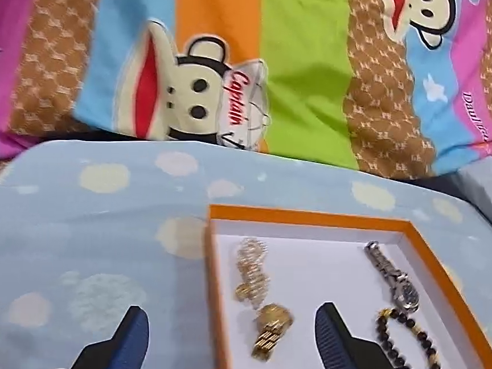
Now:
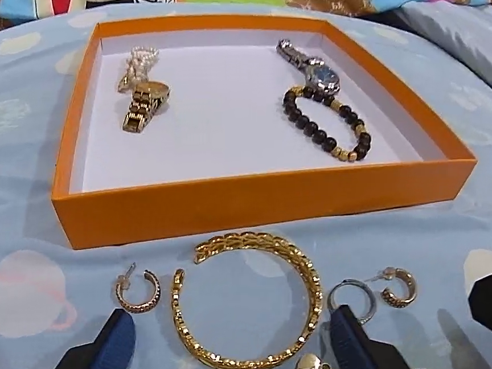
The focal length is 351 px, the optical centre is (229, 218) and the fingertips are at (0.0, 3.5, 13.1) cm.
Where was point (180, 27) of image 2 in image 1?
[286, 220]
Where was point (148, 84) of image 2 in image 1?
[276, 311]
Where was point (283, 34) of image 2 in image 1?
[372, 234]
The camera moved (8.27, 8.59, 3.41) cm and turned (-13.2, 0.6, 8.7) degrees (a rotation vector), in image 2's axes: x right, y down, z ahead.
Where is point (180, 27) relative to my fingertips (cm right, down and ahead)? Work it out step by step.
Same point in image 1: (286, 220)
Lens distortion: too large to triangulate
Estimated depth ~ 26.1 cm
Right of the camera ~ -4.1 cm
Down from the camera ~ -16.0 cm
From the fingertips = (right, down, depth) - fingertips = (-4.1, -16.0, 26.1) - (0.0, 3.5, 13.1) = (-4.1, -19.5, 13.0) cm
Between the fingers? no
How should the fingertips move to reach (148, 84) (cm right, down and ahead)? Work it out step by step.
Same point in image 1: (276, 311)
Lens distortion: too large to triangulate
Estimated depth ~ 20.2 cm
Right of the camera ~ -5.0 cm
Down from the camera ~ -8.3 cm
From the fingertips = (right, down, depth) - fingertips = (-5.0, -8.3, 20.2) - (0.0, 3.5, 13.1) = (-5.0, -11.8, 7.1) cm
Between the fingers? no
